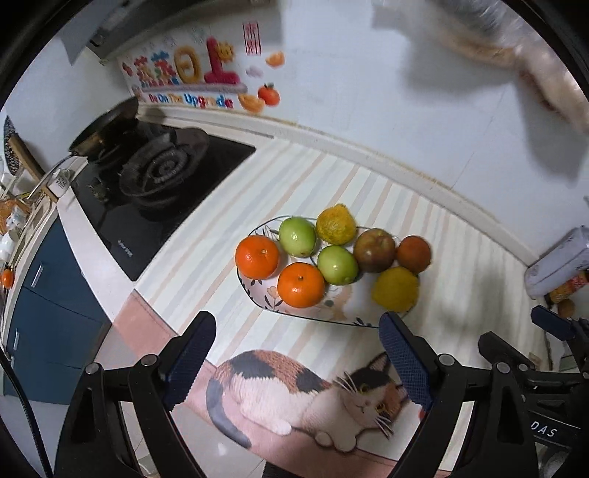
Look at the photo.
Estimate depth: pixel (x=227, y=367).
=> About 11.2 inches.
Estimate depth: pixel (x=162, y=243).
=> About 15.0 inches.
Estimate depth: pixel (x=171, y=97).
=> About 22.3 inches.
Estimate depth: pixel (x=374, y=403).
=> About 10.0 inches.
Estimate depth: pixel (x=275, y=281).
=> About 13.3 inches.
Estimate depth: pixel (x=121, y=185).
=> About 15.5 inches.
